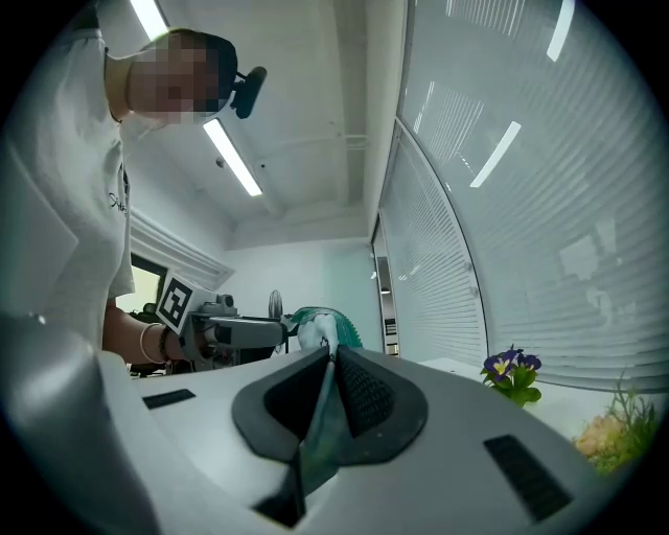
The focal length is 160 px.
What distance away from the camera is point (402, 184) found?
43.02 inches

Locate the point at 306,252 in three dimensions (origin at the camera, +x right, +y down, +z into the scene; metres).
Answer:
(-0.522, -0.299, 2.774)

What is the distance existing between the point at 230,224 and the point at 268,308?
2.206 metres

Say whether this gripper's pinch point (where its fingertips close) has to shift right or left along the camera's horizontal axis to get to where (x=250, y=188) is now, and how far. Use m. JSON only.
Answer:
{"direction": "left", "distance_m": 1.195}

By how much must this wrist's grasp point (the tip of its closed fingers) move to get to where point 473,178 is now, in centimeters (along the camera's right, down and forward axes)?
(48.9, -37.5, 30.3)

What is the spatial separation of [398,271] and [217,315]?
1.402m

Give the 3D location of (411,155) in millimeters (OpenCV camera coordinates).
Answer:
(496, -755, 859)

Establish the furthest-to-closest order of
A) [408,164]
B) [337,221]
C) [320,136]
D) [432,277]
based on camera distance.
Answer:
[337,221], [320,136], [408,164], [432,277]

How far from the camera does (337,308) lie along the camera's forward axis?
7.858ft

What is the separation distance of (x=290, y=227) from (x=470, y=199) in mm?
2990

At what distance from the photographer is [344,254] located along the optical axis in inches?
105.58

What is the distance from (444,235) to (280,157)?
2.544m

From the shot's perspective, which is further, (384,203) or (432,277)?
(384,203)

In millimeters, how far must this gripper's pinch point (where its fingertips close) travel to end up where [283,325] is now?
95

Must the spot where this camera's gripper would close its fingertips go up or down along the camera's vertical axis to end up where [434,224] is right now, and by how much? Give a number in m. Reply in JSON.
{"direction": "up", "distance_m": 0.290}

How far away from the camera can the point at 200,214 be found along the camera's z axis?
230.8 centimetres

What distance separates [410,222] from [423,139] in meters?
0.545

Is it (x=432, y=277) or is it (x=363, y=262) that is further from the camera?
(x=363, y=262)

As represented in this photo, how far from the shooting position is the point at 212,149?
1644 mm

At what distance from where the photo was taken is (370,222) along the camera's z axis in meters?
2.447

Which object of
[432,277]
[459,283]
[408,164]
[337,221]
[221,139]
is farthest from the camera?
[337,221]

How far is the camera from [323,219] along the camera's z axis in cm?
300.2

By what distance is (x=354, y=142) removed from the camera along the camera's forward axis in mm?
1847

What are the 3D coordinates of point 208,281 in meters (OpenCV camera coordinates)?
(-2.536, 0.247, 2.654)

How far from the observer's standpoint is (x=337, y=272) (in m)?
2.585

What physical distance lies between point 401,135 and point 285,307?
2.606m
